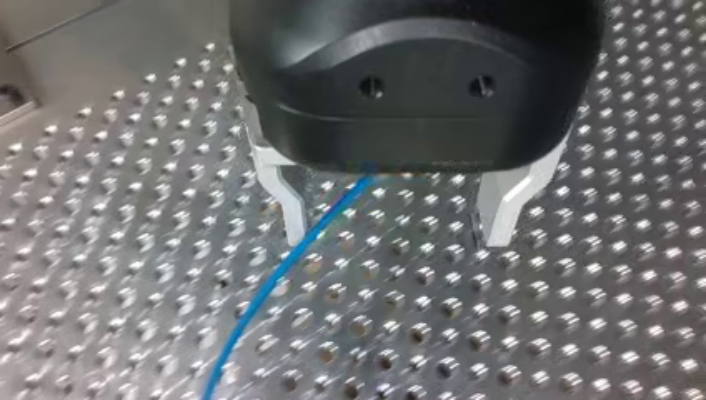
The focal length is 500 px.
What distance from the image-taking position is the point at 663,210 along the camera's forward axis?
275mm

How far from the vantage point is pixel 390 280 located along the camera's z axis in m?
0.252

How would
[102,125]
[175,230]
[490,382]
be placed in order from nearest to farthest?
[490,382], [175,230], [102,125]

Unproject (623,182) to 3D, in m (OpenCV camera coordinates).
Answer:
(0.147, -0.018, 0.281)

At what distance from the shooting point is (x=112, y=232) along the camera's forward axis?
0.842 ft

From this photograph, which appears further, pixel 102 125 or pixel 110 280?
pixel 102 125

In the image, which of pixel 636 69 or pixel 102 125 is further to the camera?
pixel 636 69

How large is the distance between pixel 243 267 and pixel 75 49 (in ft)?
0.584

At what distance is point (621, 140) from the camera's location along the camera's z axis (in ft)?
0.961

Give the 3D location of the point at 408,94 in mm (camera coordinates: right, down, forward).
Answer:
(8, -19, 81)

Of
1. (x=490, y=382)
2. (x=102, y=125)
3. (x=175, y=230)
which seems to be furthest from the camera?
(x=102, y=125)

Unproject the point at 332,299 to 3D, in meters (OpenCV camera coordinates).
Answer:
(-0.013, 0.041, 0.246)

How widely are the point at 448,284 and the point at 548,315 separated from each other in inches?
1.98

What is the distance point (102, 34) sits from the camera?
12.25 inches

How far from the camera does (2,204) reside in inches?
10.26

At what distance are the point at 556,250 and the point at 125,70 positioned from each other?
0.264m

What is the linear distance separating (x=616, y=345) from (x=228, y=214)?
20.2cm

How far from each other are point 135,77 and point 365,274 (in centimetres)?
18.0

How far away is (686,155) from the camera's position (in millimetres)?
290

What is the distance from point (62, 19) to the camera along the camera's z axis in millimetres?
315

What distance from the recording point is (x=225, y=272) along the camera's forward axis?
0.820 ft

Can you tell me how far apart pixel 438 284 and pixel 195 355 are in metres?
0.120
